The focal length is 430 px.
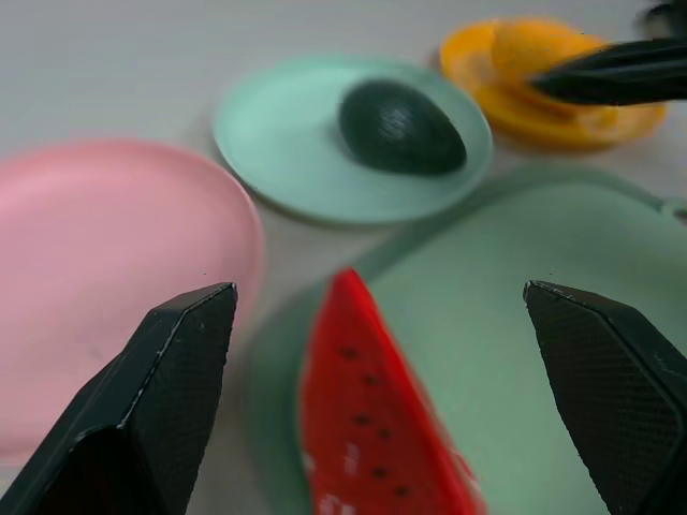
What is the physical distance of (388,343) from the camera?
0.130 metres

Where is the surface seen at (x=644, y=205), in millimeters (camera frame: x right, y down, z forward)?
(211, -38, 292)

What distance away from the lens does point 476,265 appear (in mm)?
247

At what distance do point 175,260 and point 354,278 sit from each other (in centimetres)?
13.7

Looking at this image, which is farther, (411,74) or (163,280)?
(411,74)

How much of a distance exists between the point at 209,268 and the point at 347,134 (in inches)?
5.21

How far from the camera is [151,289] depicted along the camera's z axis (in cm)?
22.8

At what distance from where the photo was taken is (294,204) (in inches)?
10.27

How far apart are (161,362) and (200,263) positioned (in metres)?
0.181

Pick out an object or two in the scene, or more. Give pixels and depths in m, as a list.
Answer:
- wedge [371,428]: 0.136 m
- yellow-orange mango [530,48]: 0.335 m

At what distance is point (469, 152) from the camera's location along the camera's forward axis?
0.307m

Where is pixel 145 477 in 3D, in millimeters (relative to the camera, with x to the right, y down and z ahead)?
(-28, 31, 59)

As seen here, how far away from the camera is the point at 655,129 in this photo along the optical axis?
358 millimetres

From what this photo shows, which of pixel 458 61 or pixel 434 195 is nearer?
pixel 434 195

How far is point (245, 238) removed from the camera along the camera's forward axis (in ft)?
0.793

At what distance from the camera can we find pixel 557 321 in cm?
8.8

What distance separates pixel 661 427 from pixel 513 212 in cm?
23.5

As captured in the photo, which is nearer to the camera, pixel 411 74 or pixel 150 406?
pixel 150 406
